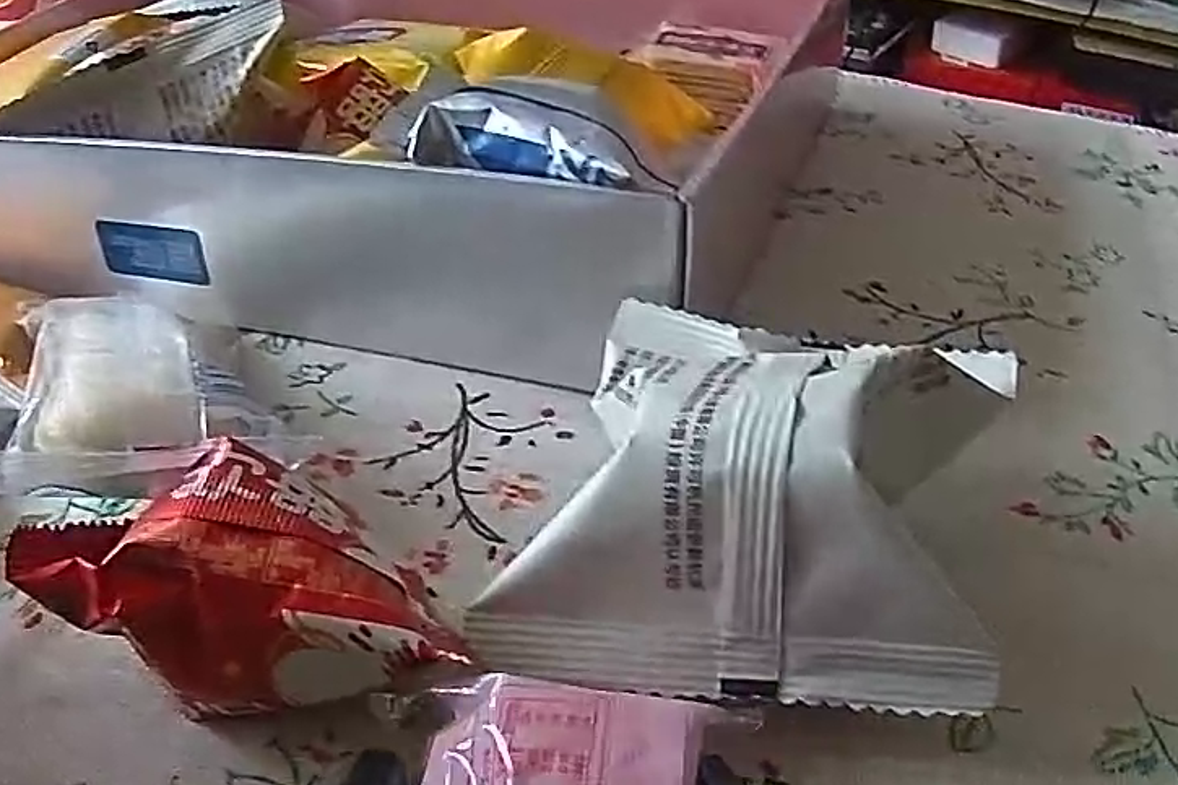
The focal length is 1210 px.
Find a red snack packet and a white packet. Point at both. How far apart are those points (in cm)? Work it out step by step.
Red snack packet: at (247, 589), depth ≈ 16.4 cm
White packet: at (735, 551), depth ≈ 16.8 cm
Difference in the image plane ≈ 6.8 cm
Depth difference = 16.8 - 16.4 = 0.4 cm
Total distance = √(difference in the image plane² + depth difference²) = √(6.8² + 0.4²) = 6.8 cm
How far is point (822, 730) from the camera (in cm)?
18.1
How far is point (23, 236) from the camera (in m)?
0.28
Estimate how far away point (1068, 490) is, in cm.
22.7
